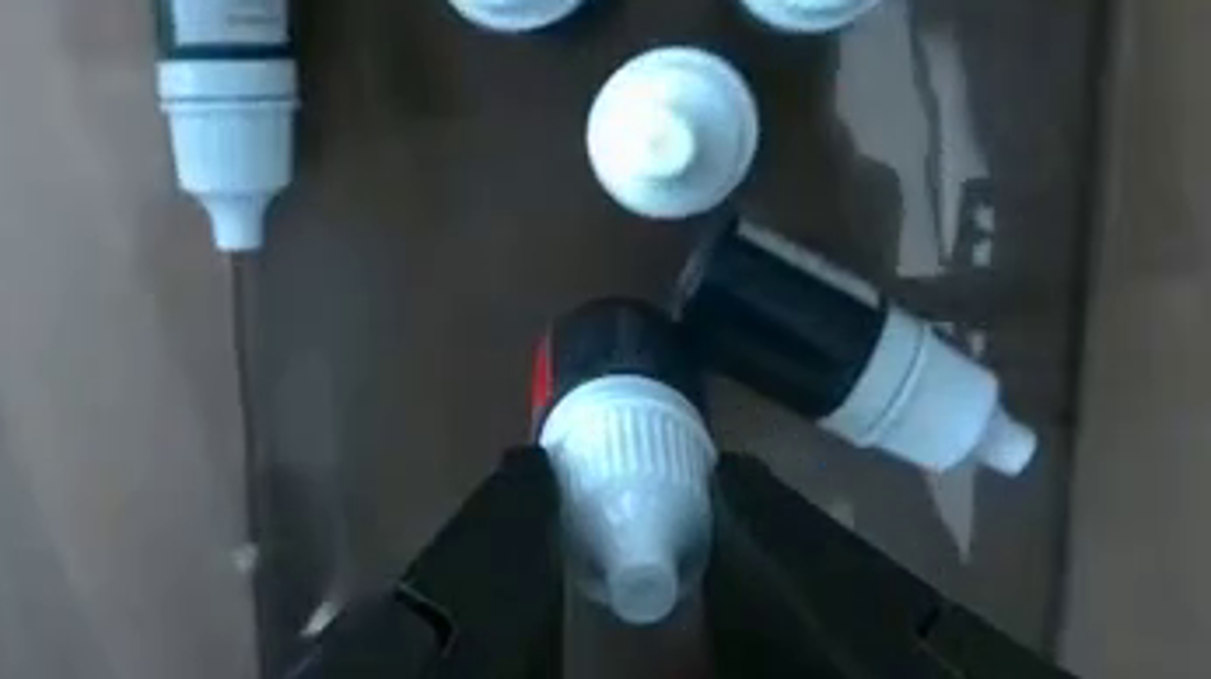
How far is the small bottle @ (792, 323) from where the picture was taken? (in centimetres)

That's 13.5 cm.

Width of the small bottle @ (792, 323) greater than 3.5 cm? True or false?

False.

